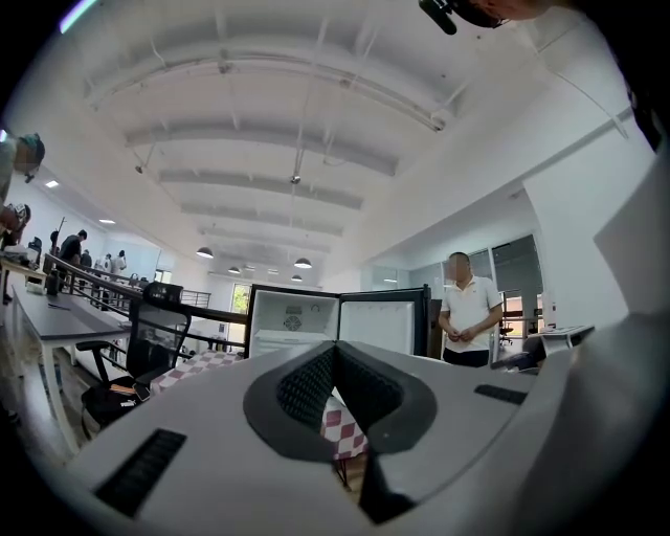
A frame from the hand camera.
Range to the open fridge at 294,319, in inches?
32.6
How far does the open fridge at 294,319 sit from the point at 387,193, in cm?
290.4
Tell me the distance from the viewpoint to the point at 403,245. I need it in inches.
99.0
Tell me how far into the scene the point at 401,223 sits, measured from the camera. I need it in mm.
2358
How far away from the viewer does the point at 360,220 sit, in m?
3.884
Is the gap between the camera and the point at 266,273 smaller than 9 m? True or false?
true
